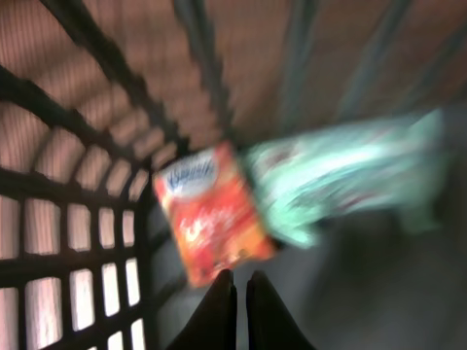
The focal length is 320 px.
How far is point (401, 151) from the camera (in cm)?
18.4
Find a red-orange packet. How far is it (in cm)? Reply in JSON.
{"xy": [200, 185], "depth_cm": 18.2}
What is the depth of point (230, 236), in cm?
17.4
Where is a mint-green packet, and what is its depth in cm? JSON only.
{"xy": [339, 170], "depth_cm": 17.5}
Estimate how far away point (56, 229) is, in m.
0.14
